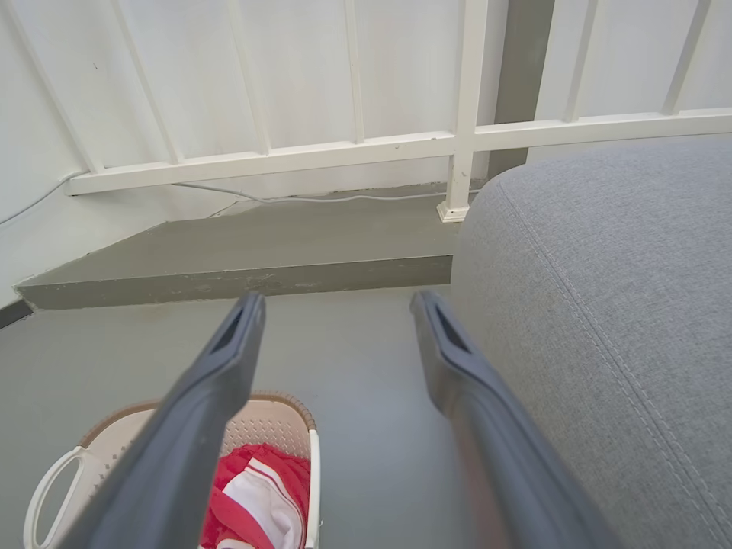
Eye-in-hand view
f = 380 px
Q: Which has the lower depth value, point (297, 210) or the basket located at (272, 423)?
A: The basket located at (272, 423) is nearer.
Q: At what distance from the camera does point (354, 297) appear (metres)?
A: It's roughly 0.780 metres from the lens.
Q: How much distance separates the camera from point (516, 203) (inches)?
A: It's 16.0 inches away.
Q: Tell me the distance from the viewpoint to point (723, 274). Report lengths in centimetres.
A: The camera is 24.8 centimetres from point (723, 274).
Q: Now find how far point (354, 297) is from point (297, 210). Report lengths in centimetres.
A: 30.6 centimetres
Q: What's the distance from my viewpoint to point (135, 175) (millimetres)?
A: I'd say 757 millimetres.
